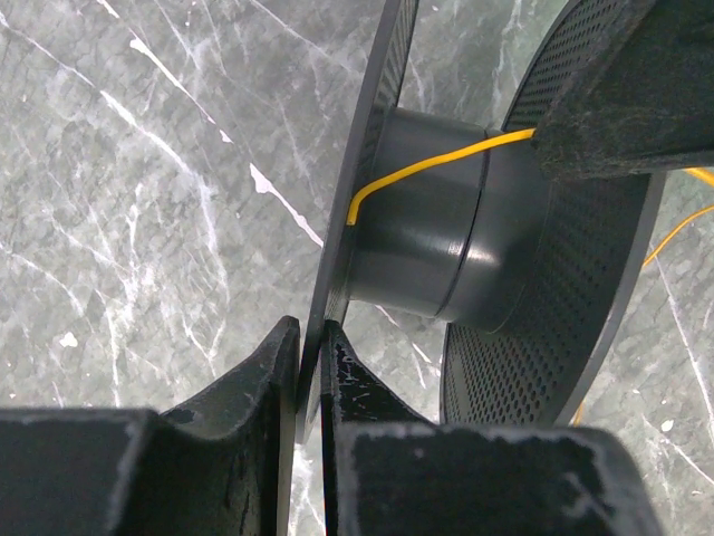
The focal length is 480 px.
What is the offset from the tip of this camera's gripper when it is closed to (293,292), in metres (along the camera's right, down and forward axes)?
(-0.027, -0.003, 0.166)

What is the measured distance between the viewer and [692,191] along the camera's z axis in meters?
0.294

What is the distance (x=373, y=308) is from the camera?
312mm

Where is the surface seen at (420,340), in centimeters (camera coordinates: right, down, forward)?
(4.0, 4.6, 31.3)

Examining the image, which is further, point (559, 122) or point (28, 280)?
point (28, 280)

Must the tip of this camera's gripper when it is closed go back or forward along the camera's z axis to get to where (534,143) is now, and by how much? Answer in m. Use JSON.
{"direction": "back", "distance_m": 0.042}

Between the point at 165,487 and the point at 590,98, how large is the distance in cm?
9.5

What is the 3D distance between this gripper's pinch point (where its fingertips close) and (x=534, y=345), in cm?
7.1

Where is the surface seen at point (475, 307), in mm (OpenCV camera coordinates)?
(44, 15, 180)

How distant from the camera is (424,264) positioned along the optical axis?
17.4 cm

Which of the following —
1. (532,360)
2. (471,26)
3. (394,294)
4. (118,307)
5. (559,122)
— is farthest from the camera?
(118,307)

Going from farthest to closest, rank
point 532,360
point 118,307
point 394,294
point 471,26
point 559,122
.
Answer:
point 118,307 → point 471,26 → point 394,294 → point 532,360 → point 559,122

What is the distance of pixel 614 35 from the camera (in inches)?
3.31

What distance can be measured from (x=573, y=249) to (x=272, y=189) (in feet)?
0.675

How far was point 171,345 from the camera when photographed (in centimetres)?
32.4

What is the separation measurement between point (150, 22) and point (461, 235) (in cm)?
26.2

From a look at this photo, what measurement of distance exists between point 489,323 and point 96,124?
284 mm

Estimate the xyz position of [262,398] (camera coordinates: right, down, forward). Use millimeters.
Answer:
(-16, 23, 83)

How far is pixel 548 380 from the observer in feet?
0.460

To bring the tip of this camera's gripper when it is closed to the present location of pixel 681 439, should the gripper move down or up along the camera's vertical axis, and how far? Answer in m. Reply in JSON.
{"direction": "down", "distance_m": 0.088}

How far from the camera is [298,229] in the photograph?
0.311 meters

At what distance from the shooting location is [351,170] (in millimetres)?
118

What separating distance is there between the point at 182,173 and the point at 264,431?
27.5 centimetres

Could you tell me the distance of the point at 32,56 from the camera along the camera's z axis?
31.1cm

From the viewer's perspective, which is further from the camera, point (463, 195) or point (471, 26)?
point (471, 26)

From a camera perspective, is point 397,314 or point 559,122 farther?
point 397,314

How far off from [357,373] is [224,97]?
0.854 ft
